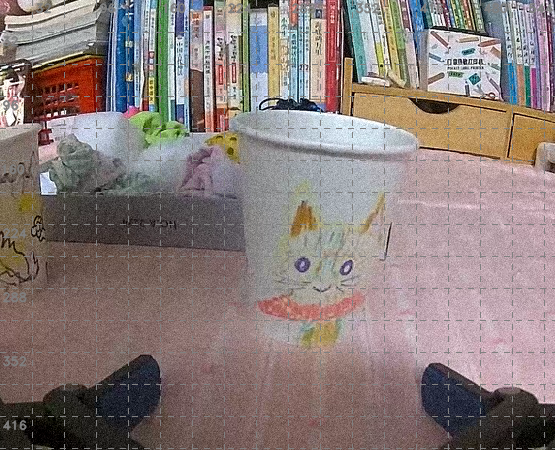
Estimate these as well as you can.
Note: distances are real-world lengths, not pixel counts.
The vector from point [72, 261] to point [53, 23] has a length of 49.5 centimeters.
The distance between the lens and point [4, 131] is 21.0 centimeters.
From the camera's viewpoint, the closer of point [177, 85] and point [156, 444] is point [156, 444].
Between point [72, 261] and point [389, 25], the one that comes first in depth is point [72, 261].
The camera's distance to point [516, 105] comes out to 52.3 centimeters.
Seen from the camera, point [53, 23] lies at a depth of 52.2 centimeters.
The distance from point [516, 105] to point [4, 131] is 61.7 centimeters.
